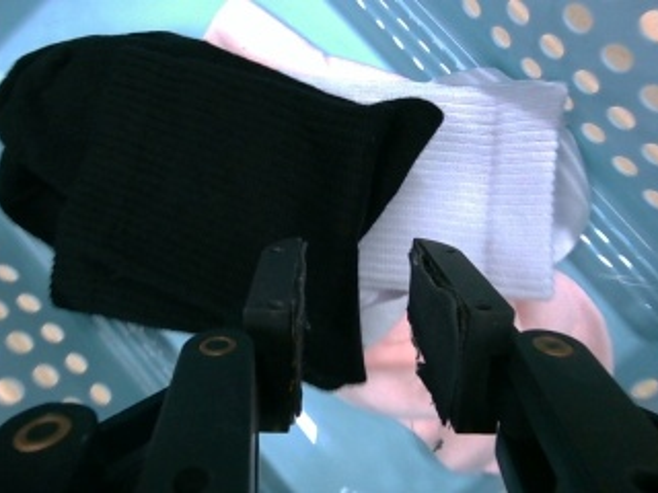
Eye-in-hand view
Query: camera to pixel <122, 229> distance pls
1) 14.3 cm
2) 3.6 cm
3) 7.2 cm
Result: 1
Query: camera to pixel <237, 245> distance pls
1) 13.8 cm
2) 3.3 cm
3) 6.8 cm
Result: 1
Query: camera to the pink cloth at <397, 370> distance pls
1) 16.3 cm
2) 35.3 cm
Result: 1
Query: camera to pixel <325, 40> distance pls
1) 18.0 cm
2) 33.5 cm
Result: 1
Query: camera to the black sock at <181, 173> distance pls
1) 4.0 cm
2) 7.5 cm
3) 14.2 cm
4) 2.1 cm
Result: 3
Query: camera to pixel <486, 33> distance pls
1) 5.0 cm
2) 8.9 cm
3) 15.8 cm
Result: 3
